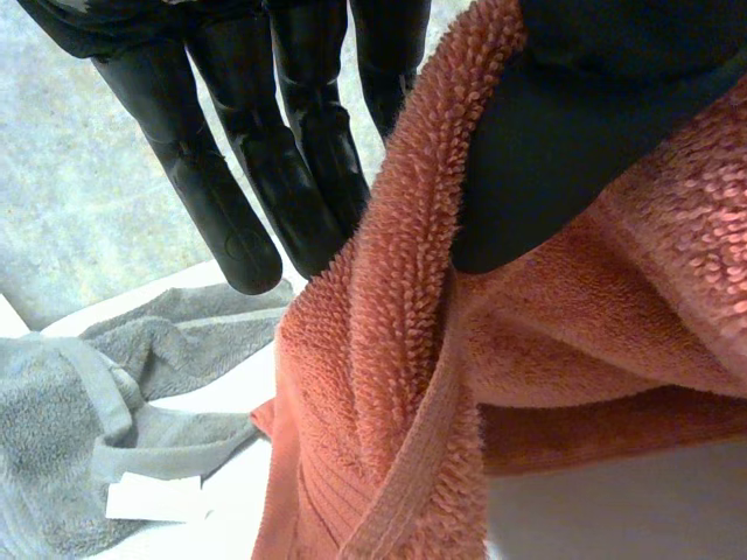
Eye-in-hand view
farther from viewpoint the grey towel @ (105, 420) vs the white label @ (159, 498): The grey towel.
